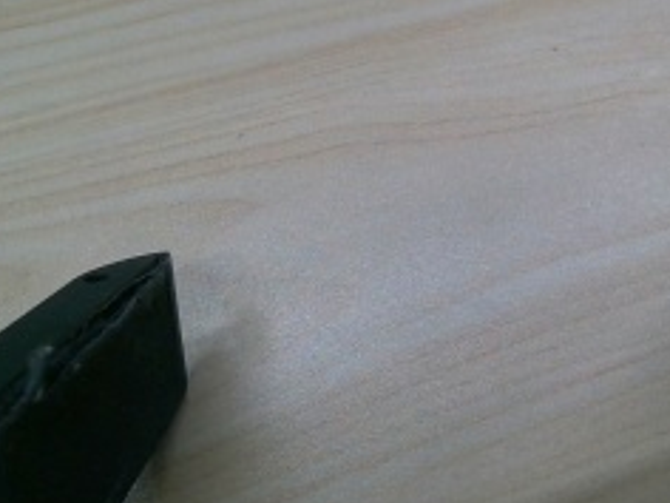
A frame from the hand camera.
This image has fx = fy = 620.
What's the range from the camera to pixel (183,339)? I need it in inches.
4.1 inches
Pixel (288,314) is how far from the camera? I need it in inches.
4.1 inches
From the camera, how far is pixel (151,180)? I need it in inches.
4.7 inches
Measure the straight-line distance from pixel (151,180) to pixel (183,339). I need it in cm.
3.2 centimeters
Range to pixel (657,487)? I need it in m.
0.084 meters
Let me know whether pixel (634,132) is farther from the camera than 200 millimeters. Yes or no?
no
